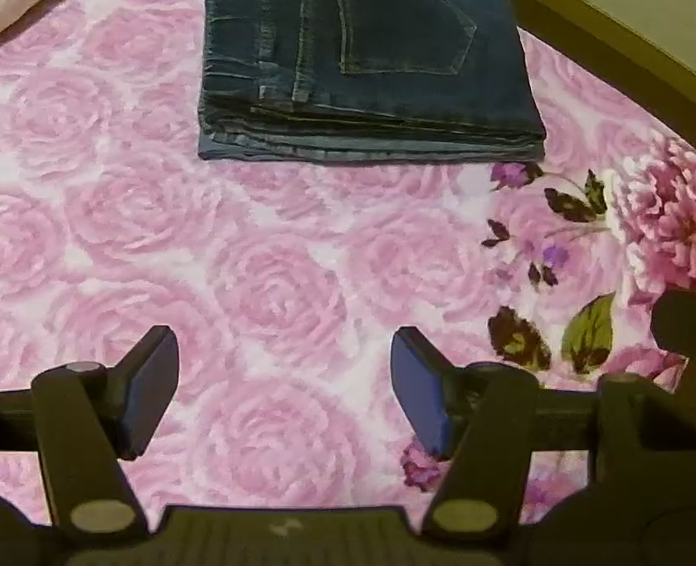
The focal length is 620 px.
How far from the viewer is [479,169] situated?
0.556 m

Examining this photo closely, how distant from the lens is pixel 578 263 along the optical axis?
1.713 ft

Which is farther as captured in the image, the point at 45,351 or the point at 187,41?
the point at 187,41

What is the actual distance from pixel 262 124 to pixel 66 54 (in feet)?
0.864

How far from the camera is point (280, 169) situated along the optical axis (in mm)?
545

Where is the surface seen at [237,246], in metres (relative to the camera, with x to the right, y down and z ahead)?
(-0.092, -0.030, 0.510)

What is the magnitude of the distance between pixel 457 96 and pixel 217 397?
1.064 ft

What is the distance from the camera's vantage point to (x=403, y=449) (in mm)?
451

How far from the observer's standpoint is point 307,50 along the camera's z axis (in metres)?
0.509

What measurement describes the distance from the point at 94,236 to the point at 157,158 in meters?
0.095

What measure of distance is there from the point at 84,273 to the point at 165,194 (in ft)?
0.332

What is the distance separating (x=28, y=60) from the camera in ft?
1.904

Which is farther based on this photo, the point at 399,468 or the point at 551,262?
the point at 551,262

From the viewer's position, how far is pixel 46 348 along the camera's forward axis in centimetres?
45.7

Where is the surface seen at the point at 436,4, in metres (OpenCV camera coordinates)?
(0.093, -0.271, 0.565)

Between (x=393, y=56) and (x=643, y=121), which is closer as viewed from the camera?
(x=393, y=56)

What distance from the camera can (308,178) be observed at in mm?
542
